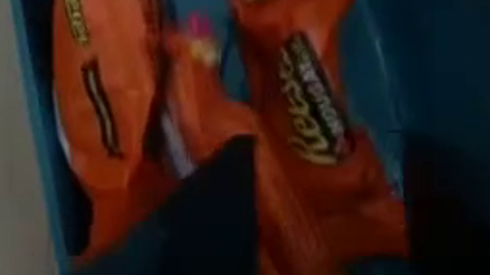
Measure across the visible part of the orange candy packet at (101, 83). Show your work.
Physical size ≈ 2.3 cm
Edge pixels: (53, 88), (161, 79)
Size in pixels = √((161 - 53)² + (88 - 79)²) = 108 px
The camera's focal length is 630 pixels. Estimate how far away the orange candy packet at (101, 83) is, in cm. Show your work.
Distance from the camera = focal length × physical size / size in pixels = 630 × 2.3 / 108 = 13.4 cm
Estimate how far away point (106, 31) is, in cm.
13.2
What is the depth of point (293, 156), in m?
0.152
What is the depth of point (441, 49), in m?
0.153
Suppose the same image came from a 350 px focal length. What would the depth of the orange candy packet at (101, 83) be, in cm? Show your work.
Distance from the camera = focal length × physical size / size in pixels = 350 × 2.3 / 108 = 7.5 cm
